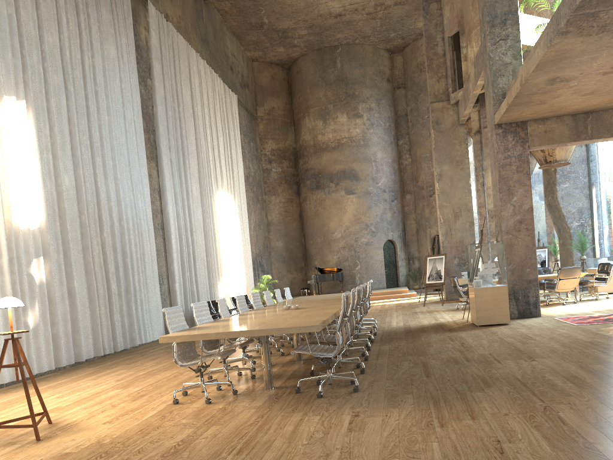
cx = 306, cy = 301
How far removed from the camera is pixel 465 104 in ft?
50.9

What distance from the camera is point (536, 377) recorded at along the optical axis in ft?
17.3

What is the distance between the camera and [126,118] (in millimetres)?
11777

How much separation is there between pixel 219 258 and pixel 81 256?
7.69 meters

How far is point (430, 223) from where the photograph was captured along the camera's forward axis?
80.5 feet

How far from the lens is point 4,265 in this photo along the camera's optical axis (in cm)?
775

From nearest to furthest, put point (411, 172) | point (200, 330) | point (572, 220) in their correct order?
1. point (200, 330)
2. point (572, 220)
3. point (411, 172)

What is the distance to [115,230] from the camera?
35.7 feet

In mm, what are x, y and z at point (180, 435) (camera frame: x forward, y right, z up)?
(4377, -1049, -1114)

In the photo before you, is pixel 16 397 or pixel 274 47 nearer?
pixel 16 397

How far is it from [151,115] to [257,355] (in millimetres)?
8062

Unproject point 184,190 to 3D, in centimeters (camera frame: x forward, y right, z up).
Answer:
(1471, -342, 309)

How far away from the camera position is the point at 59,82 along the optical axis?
31.1ft

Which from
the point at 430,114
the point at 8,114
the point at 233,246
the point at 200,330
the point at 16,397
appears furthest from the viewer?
the point at 233,246

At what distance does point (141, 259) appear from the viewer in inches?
470

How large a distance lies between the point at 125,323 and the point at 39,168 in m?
3.56

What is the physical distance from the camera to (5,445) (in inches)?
180

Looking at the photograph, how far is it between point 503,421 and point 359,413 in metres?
1.18

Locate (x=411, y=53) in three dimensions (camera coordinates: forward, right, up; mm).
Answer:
(24450, 4883, 11528)

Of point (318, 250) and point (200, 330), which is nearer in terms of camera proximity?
point (200, 330)

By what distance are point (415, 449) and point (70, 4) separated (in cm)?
1068

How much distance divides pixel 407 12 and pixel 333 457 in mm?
22406

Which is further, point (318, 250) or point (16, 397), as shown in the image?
point (318, 250)
